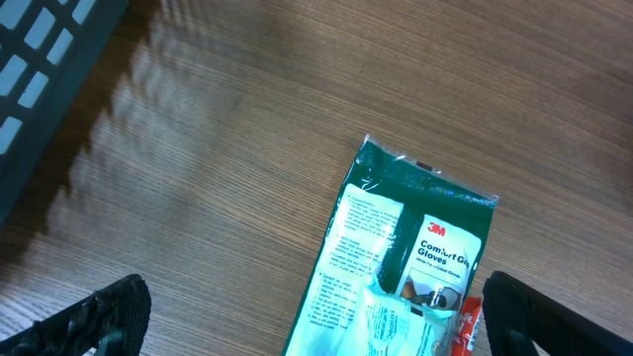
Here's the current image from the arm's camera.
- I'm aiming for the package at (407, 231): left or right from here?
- Right
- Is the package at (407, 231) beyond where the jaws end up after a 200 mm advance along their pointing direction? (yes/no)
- No
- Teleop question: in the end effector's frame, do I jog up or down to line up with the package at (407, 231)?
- Down
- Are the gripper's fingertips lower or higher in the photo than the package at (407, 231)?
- Lower
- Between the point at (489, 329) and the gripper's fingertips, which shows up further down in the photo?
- The point at (489, 329)
